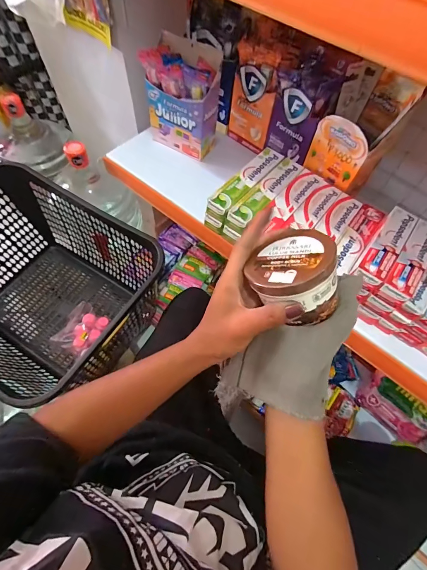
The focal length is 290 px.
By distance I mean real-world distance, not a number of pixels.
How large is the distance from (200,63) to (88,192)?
0.52 m

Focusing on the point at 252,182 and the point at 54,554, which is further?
the point at 252,182

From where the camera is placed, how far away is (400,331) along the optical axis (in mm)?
503

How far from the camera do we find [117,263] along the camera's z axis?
0.89 metres

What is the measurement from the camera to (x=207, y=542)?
10.73 inches

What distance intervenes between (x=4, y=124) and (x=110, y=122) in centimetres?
53.2

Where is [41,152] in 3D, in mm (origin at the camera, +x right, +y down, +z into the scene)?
(-649, -502, 1117)

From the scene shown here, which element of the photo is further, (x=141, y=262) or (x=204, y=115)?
(x=141, y=262)

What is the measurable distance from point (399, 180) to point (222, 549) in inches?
27.12

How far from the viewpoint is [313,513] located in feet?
0.88

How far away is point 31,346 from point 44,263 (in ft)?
0.91

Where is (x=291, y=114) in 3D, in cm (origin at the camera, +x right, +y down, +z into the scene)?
(15.4, -33.9, 58.6)

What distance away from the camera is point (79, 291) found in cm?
93.4

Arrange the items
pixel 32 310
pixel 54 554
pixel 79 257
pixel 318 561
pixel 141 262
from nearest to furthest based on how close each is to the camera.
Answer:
1. pixel 54 554
2. pixel 318 561
3. pixel 141 262
4. pixel 32 310
5. pixel 79 257

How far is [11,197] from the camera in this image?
0.83 m

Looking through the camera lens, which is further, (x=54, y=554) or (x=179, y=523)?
(x=179, y=523)

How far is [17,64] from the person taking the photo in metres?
1.03

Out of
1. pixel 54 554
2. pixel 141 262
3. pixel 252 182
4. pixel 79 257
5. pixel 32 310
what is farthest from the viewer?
pixel 79 257

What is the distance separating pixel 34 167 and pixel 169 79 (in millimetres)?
694

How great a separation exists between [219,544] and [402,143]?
0.68m

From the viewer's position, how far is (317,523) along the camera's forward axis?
10.47 inches

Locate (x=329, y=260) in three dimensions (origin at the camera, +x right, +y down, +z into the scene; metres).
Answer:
(0.095, -0.020, 0.241)

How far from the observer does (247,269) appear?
0.907 feet
